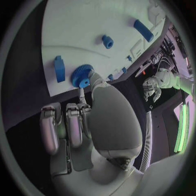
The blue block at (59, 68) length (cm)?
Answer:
Maybe 3.2 cm.
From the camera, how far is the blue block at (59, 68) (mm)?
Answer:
Somewhere near 55 mm.
